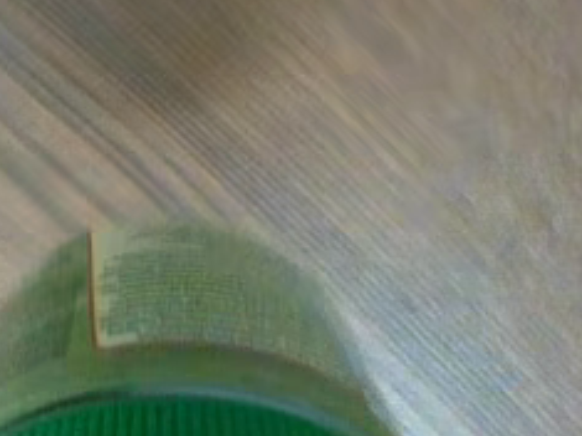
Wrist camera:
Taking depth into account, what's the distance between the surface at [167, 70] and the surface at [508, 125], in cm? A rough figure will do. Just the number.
8
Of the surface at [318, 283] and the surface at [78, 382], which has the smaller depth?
surface at [78, 382]
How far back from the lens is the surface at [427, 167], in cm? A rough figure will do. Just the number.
21
